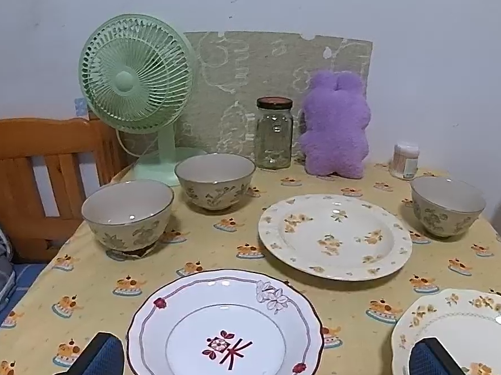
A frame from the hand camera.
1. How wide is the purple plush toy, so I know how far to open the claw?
About 5.0 inches
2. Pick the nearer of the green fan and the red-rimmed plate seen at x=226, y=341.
The red-rimmed plate
